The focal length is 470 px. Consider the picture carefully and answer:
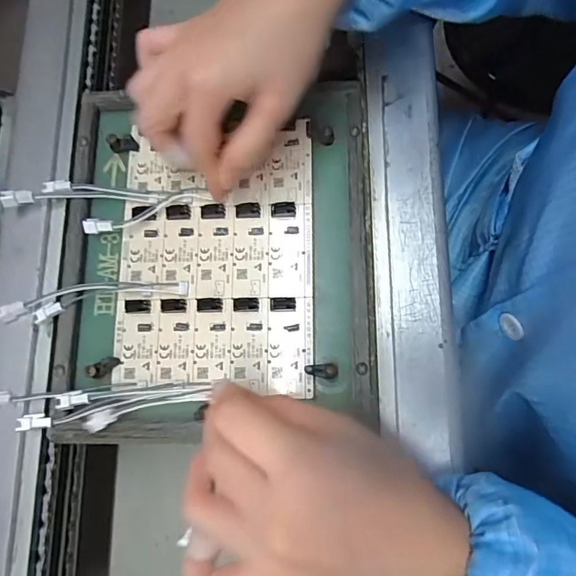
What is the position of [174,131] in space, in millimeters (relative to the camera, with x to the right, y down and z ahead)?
(-68, -94, 285)

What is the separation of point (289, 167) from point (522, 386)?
21.2 centimetres

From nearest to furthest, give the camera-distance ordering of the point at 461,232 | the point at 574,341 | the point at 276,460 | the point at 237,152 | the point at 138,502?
the point at 276,460 → the point at 574,341 → the point at 237,152 → the point at 138,502 → the point at 461,232

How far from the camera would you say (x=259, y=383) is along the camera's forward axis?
299 mm

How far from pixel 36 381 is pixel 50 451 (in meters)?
0.046

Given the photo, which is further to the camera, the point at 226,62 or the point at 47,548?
the point at 47,548

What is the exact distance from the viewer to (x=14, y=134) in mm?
350

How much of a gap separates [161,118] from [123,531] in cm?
31.8

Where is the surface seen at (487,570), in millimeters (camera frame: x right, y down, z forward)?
(82, 116, 189)

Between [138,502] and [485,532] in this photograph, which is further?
[138,502]

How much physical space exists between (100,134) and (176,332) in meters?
0.156

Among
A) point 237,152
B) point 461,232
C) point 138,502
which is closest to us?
point 237,152

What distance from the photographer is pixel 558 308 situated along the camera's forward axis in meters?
0.261

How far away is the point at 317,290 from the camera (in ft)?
1.015

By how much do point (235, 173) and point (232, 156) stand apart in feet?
0.048

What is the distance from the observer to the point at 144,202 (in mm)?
328

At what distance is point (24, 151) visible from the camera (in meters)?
0.350

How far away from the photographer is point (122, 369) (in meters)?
0.307

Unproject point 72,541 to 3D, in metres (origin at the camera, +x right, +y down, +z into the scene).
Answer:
(-0.147, 0.173, 0.322)

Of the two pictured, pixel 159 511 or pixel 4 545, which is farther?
pixel 159 511

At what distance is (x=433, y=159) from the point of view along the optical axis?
31.3cm

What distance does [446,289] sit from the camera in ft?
0.961

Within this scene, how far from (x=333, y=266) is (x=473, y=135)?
0.343m
